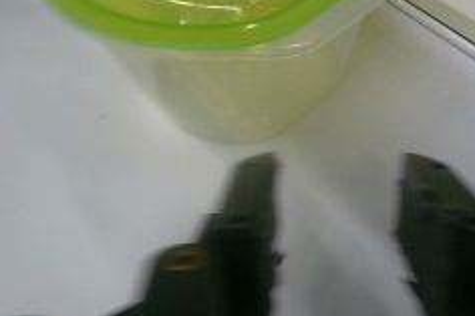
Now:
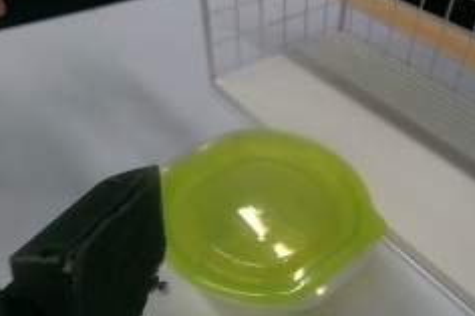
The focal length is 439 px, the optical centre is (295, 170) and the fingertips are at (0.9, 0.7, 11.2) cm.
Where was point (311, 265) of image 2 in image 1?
[289, 0]
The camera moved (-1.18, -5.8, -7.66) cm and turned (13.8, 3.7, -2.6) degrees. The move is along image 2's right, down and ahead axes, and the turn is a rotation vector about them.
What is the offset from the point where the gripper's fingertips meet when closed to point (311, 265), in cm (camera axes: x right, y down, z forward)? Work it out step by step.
In image 1: (289, 0)
Lens distortion: small
With the camera's turn undone = (289, 0) rotated by (-13.8, -3.7, 2.6) degrees = (267, 112)
Disparity in y = 112 - 265 = -153 px
Pixels from centre = 112 - 170 = -58 px
Depth = (focal length × move down - pixels from centre × move ahead) / disparity = (439 × (-5.8) - (-58) × (-7.66)) / (-153) = (-2546.2 - 444.28) / (-153) = -2990.48 / (-153) = 19.5 cm
Right of the camera = (x - centre x) × depth / focal length = (311 - 295) × 19.5 / 439 = 0.7 cm
Down from the camera = (y - centre y) × depth / focal length = (265 - 170) × 19.5 / 439 = 4.2 cm
From the fingertips = (right, down, depth) - fingertips = (0.7, 4.2, 19.5) - (0.9, 0.7, 11.2) = (-0.2, 3.5, 8.3) cm
Between the fingers? no
